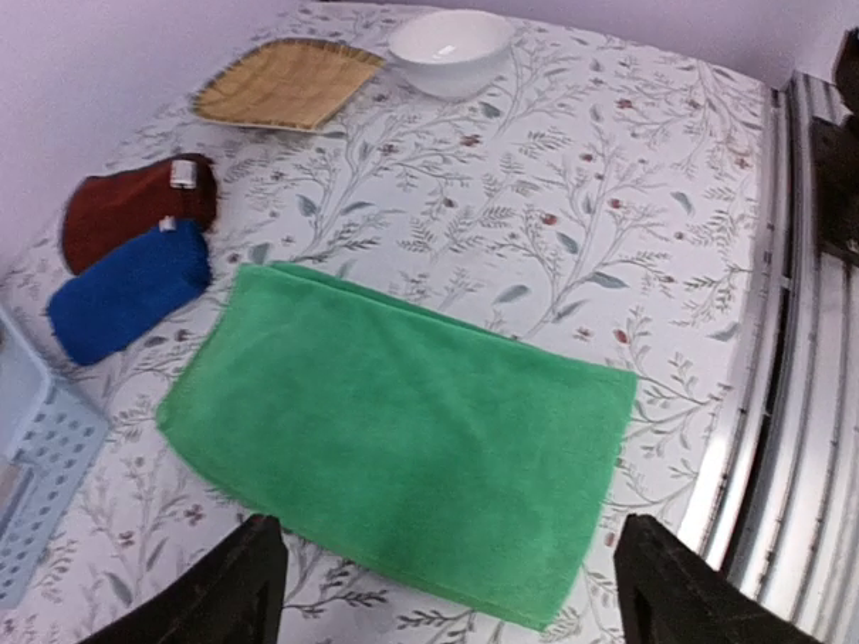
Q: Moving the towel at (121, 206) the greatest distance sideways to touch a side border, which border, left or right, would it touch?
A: right
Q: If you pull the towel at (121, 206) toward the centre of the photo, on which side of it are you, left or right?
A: right
